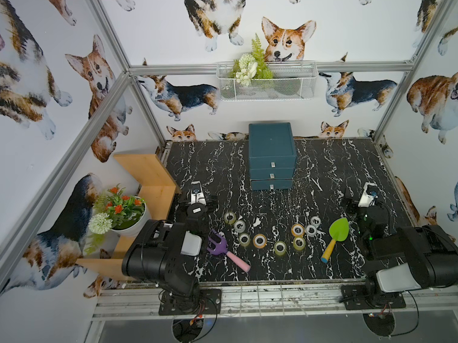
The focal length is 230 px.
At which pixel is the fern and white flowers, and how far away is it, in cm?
(247, 67), 80.7 cm
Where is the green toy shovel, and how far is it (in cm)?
(339, 230), 91.6 cm
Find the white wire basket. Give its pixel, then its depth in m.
(291, 81), 0.862 m
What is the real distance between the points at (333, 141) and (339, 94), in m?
0.269
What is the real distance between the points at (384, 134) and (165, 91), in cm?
114.0
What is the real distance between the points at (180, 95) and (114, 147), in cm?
36.9
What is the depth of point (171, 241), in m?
0.488
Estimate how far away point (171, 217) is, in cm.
94.6
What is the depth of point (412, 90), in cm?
99.9
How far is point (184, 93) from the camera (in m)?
1.047
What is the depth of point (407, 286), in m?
0.542
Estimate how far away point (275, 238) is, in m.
0.893
